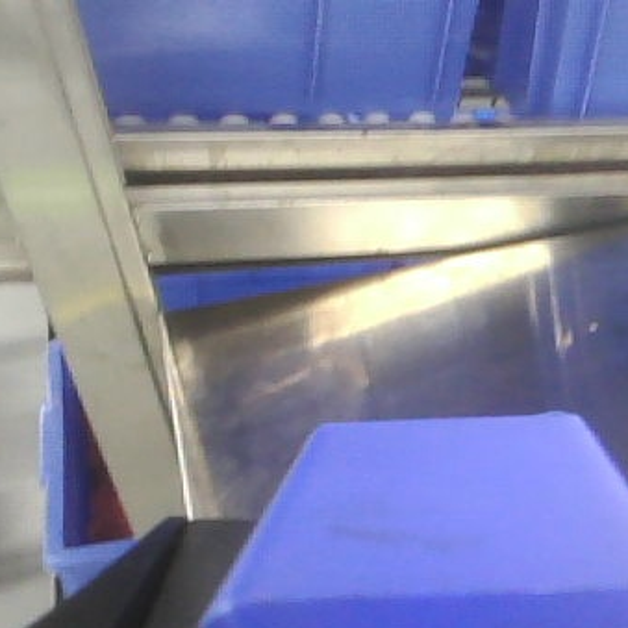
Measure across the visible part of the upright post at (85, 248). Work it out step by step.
Physical span ≈ 6.1 cm
Opposite edges: (33, 268), (135, 231)
Apparent span = √((135 − 33)² + (268 − 231)²) = 109 px
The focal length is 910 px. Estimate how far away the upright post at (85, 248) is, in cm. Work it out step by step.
Depth = focal length × physical span / apparent span = 910 × 6.1 / 109 = 50.9 cm
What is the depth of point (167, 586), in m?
0.10
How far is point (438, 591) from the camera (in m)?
0.08
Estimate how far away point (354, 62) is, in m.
0.65
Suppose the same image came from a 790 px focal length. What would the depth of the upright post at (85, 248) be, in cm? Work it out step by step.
Depth = focal length × physical span / apparent span = 790 × 6.1 / 109 = 44.2 cm
